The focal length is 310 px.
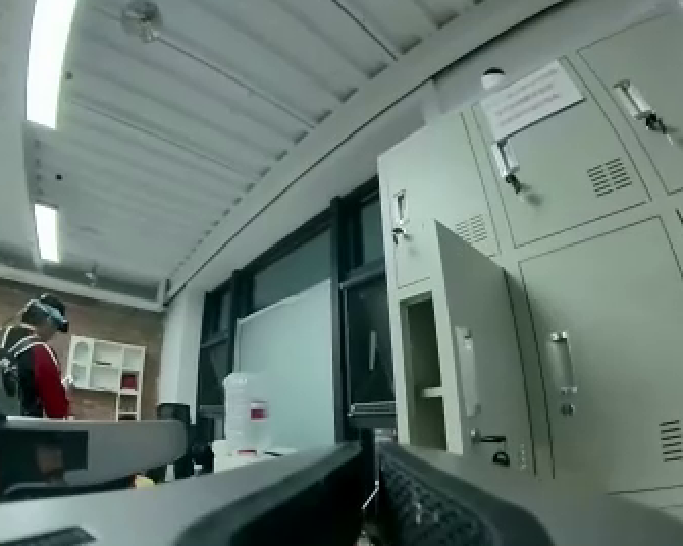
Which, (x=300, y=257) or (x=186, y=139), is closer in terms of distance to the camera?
(x=186, y=139)

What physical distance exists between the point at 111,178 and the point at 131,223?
745mm

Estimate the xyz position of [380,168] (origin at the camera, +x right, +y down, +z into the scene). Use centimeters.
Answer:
(11.5, -32.0, 90.7)

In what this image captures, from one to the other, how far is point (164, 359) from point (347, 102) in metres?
4.144

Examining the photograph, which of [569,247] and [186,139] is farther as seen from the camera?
[186,139]

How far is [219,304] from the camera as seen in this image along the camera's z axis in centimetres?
385.1

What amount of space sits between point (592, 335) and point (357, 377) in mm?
1540

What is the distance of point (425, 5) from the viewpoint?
51.33 inches

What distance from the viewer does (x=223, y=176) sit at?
2.501 meters

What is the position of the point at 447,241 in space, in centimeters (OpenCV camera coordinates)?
(14.1, -4.3, 39.6)

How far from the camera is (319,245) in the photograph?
2580mm

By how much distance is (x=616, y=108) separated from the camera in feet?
1.405

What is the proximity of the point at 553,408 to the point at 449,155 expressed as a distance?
0.608 metres

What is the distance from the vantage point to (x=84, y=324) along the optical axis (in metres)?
3.704

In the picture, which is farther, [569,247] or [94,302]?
[94,302]

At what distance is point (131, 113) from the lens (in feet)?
5.936

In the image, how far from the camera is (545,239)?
49.4 centimetres

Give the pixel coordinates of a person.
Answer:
[41, 351]
